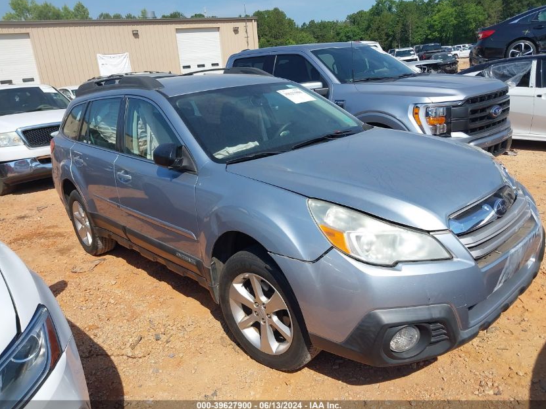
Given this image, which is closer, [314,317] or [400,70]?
[314,317]

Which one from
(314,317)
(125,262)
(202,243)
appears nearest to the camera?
(314,317)

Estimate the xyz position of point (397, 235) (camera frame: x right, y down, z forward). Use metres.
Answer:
(0.61, 0.15, 2.20)

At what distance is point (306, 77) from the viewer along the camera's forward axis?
6.44m

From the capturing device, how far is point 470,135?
5.37 metres

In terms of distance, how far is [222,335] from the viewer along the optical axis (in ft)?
10.7

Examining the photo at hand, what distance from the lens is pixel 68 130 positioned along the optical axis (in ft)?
16.0

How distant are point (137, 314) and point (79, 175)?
5.17 feet

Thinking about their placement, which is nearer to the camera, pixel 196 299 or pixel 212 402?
pixel 212 402

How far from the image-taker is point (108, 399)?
2.75m

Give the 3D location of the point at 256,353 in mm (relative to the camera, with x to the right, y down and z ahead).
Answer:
(-101, 933, 2826)

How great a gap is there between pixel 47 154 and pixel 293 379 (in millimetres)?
6876

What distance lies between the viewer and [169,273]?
436cm

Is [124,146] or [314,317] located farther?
[124,146]

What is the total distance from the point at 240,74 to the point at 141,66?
2534 centimetres

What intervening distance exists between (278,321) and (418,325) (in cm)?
81

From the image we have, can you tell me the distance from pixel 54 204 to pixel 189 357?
537 cm

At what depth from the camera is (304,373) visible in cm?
279

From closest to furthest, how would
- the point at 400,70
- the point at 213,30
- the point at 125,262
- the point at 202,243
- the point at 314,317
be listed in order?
the point at 314,317 < the point at 202,243 < the point at 125,262 < the point at 400,70 < the point at 213,30

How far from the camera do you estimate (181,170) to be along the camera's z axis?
307 centimetres

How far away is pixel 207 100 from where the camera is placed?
134 inches

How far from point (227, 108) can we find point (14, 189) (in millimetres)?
7070

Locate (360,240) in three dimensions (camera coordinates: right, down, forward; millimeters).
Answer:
(427, 179, 2210)
